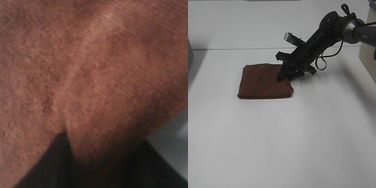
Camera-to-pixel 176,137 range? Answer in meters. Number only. 0.150
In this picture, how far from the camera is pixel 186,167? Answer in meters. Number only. 0.150
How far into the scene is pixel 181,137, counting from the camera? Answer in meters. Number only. 0.149
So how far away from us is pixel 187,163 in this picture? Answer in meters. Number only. 0.150
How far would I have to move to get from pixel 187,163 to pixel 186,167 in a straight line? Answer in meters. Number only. 0.002
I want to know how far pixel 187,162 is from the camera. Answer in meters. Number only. 0.150
